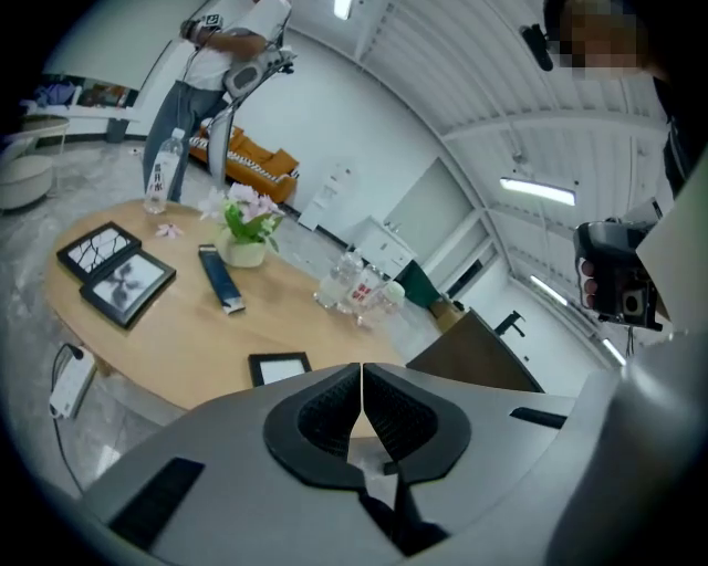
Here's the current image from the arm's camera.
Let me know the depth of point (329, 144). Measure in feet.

7.1 feet

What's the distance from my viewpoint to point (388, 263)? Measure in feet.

9.9 feet

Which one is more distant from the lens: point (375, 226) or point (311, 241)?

point (375, 226)

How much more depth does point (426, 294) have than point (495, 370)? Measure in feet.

9.6 feet

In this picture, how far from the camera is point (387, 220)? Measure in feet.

10.1 feet

